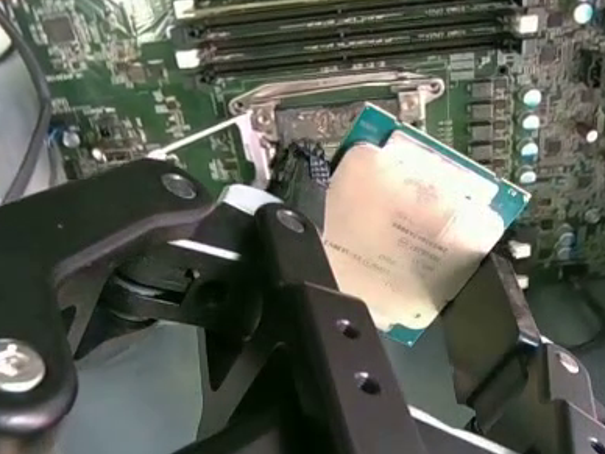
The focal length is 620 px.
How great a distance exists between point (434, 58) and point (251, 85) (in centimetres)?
8.6

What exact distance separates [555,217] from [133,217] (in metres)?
0.277

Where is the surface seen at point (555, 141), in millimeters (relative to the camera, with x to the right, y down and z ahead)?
(126, -43, 302)

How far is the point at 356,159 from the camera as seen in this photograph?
142 millimetres

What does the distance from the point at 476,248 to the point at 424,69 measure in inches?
6.34

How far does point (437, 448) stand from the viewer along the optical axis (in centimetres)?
8.4

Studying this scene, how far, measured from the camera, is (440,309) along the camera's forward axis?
161 mm

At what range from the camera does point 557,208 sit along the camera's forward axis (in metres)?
0.320

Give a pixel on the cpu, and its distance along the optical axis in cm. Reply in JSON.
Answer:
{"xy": [413, 233], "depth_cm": 15.0}

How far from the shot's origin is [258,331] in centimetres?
9.9

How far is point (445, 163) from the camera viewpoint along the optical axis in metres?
0.142

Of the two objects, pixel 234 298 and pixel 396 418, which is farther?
pixel 234 298

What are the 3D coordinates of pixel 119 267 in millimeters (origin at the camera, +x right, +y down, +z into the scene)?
(-30, 7, 105)

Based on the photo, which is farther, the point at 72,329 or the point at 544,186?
the point at 544,186

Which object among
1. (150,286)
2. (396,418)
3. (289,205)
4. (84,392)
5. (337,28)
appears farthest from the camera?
(84,392)

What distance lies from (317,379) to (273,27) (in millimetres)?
234

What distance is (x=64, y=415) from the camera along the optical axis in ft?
0.216

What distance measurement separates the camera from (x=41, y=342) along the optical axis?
7.0 centimetres
